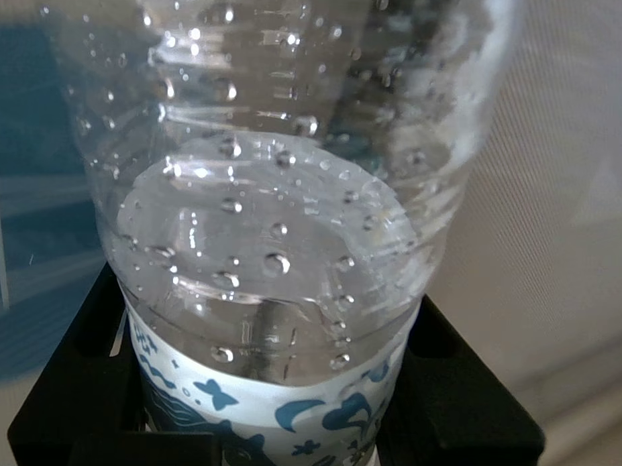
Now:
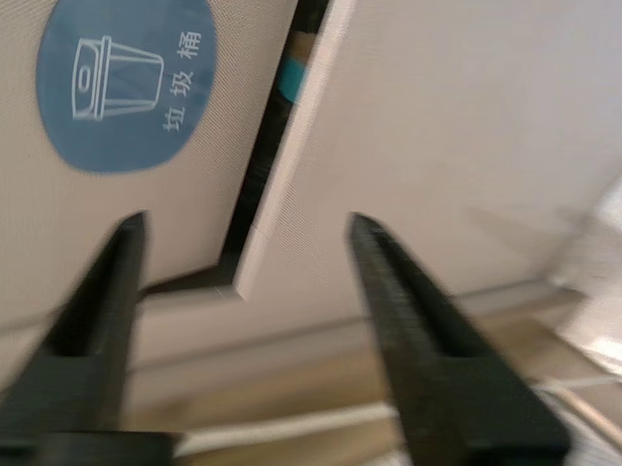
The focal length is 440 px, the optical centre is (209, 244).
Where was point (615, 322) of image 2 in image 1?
out of view
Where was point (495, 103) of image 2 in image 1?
out of view
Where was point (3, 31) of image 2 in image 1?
out of view
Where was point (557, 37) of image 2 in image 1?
out of view
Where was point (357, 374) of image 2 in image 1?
out of view
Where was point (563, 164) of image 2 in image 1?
out of view
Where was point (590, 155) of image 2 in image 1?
out of view
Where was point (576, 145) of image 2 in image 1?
out of view
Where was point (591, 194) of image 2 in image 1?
out of view
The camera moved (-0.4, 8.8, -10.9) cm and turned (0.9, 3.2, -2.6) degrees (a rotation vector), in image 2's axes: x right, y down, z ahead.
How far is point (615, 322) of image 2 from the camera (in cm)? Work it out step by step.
In image 1: out of view, so can't triangulate
Depth ≈ 57.9 cm
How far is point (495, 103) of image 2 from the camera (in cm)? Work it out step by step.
In image 1: out of view, so can't triangulate
Depth ≈ 36.0 cm
